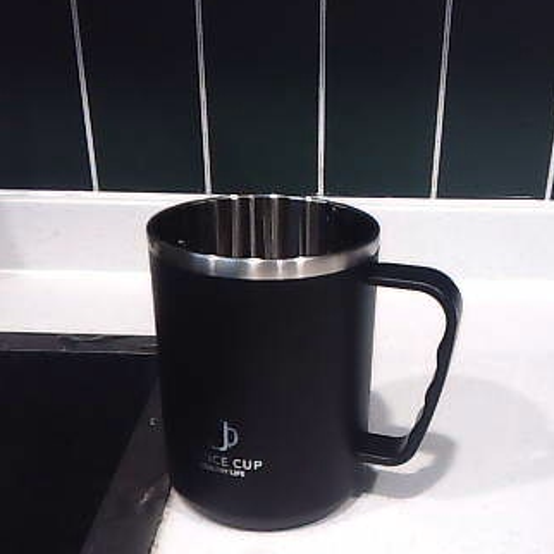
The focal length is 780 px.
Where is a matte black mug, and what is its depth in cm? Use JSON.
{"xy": [262, 365], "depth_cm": 26.2}
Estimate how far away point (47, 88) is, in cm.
50.9
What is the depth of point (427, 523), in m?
0.307
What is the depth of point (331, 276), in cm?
25.4
